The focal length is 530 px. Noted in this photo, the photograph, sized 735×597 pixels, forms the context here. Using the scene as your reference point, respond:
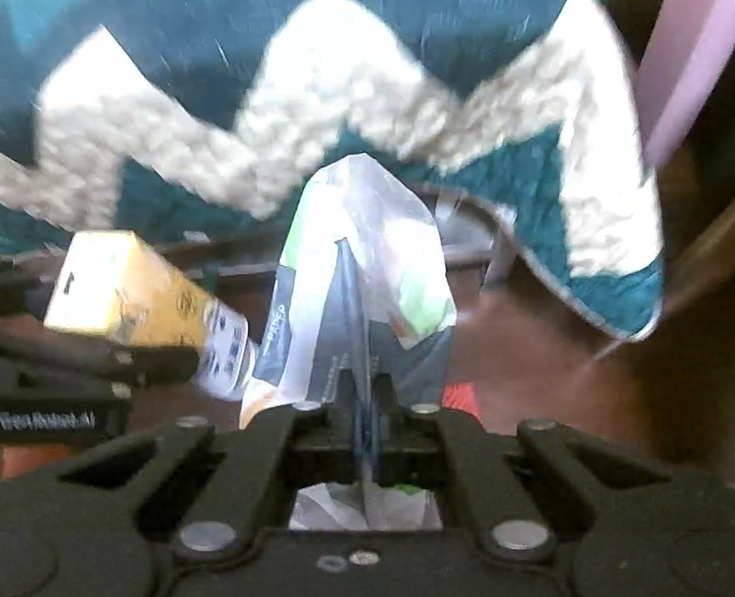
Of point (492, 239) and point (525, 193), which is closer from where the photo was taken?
point (525, 193)

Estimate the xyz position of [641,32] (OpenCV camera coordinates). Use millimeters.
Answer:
(280, -265, 436)

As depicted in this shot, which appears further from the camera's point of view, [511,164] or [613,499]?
[511,164]

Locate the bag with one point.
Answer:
(364, 273)

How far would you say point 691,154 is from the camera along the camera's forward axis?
57.3 centimetres

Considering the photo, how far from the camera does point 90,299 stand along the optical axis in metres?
0.203

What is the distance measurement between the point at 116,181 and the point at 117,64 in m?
0.088

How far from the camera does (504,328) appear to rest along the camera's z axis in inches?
21.89

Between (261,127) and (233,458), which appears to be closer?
(233,458)

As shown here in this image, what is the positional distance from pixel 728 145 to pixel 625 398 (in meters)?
0.315

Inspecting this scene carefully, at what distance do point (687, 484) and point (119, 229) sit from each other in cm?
39.3

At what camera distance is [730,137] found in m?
0.478

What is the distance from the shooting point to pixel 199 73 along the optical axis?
0.836 ft

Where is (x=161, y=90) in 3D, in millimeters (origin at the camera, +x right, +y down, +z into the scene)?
(-114, -114, 261)

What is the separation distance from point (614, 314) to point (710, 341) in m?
0.260

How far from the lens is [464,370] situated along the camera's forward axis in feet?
1.786

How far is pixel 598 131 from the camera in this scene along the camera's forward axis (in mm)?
281

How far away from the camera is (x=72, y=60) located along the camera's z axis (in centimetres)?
26.3
